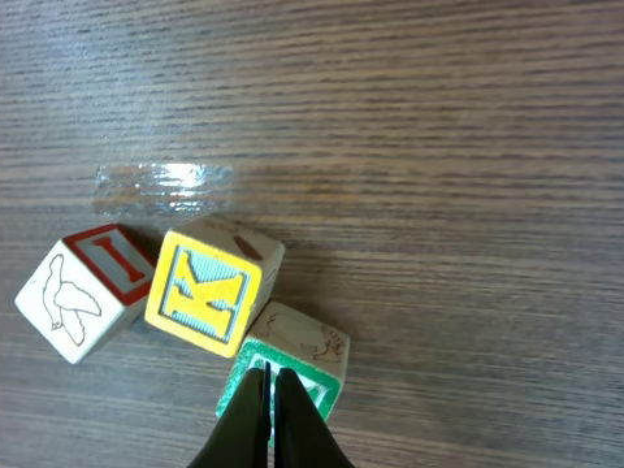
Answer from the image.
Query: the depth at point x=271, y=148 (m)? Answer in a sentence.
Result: Point x=271, y=148 lies at roughly 0.13 m from the camera.
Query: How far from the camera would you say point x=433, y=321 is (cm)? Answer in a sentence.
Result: The z-distance from the camera to point x=433, y=321 is 14 cm.
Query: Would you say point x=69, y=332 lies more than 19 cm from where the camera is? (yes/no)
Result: No.
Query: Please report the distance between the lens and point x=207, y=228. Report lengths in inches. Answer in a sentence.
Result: The camera sees point x=207, y=228 at a depth of 5 in.
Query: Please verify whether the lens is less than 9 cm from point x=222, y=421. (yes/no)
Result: Yes.
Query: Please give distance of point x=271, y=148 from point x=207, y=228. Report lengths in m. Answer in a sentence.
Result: Measured in 3D, the distance from point x=271, y=148 to point x=207, y=228 is 0.03 m.
